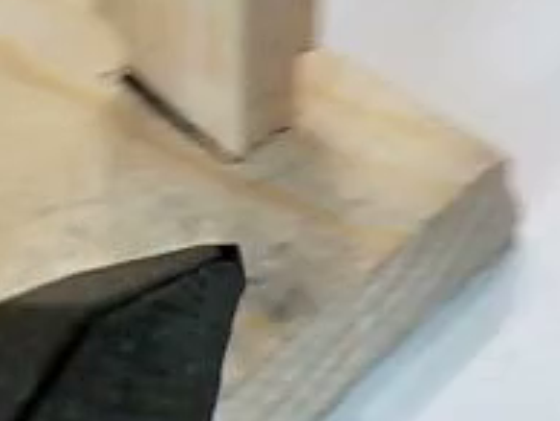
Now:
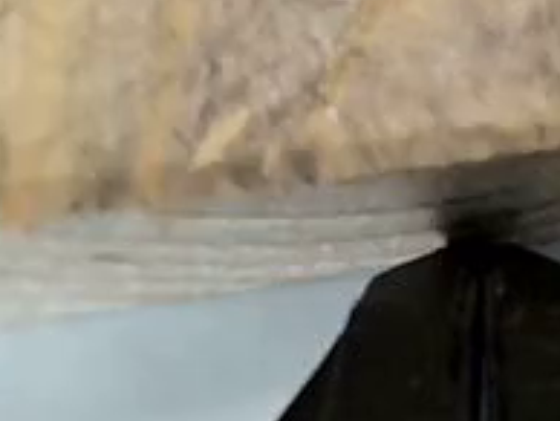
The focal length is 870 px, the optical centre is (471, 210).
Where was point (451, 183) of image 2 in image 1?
moved
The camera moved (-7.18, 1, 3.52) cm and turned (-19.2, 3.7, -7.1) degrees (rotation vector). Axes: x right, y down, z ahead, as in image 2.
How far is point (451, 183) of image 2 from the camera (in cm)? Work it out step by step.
In image 1: it moved, so can't triangulate
Estimated depth ≈ 7.7 cm
